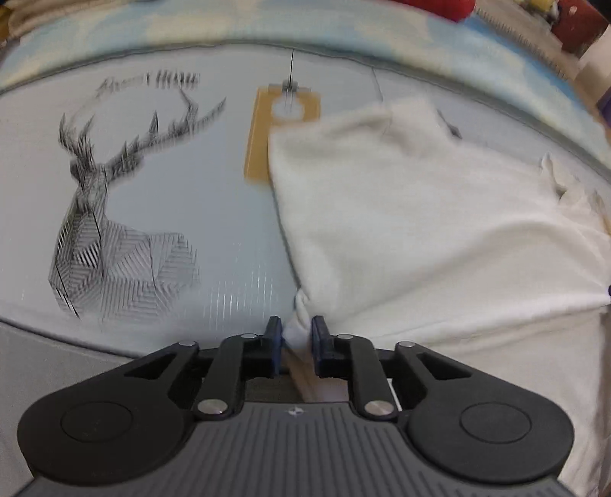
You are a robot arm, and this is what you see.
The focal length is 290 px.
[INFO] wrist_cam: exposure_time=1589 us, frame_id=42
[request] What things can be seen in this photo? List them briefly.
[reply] White cloth, black gripper, deer drawing, pale surface, yellowish tag shape, red items
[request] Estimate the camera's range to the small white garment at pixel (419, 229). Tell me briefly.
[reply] Maybe 7.5 in.
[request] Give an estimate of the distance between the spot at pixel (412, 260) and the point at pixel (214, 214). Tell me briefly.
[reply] Just about 5.5 in.
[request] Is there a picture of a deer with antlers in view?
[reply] Yes, a deer with antlers is drawn on the pale surface.
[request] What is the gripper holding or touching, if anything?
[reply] The gripper's black fingers are pinching a corner of a white cloth.
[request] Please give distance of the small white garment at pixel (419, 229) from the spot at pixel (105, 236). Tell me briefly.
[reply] Around 9.0 in.
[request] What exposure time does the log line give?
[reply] The log line gives an exposure time of 1589 us.
